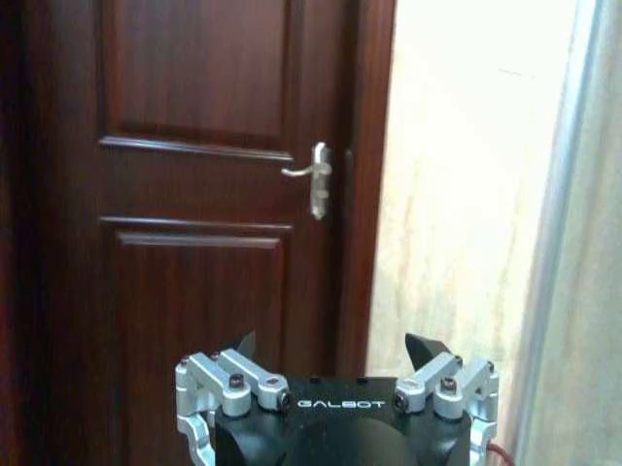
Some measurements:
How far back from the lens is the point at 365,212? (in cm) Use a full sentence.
Relative to the camera, the point at 365,212 sits at a depth of 81.3 centimetres.

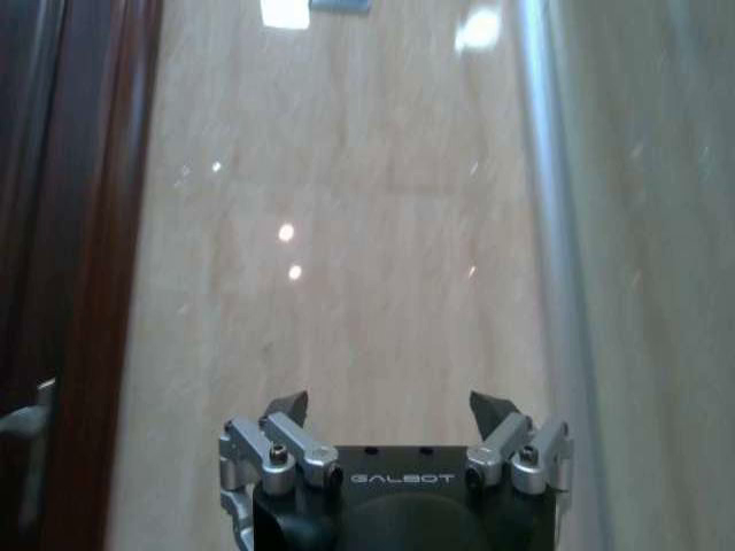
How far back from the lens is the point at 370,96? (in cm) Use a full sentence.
Relative to the camera, the point at 370,96 sits at a depth of 55.9 centimetres.

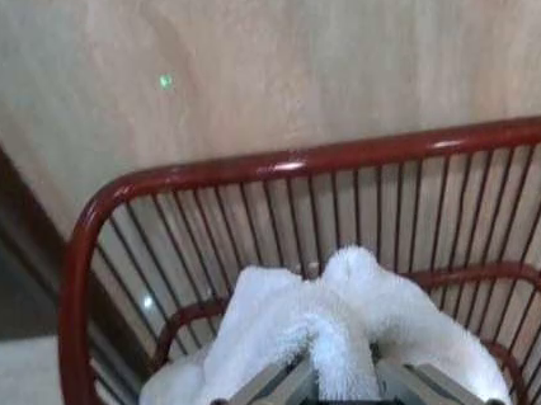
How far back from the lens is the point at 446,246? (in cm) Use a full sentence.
Relative to the camera, the point at 446,246 sits at a depth of 44.0 centimetres.

